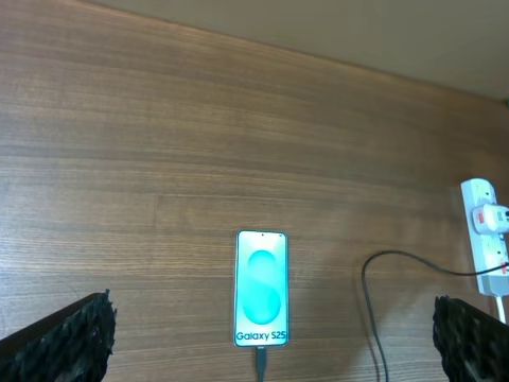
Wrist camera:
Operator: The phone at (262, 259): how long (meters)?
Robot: 0.144 meters
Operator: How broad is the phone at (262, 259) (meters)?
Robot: 0.071 meters
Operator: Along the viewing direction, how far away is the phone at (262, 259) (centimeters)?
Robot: 46.3 centimeters
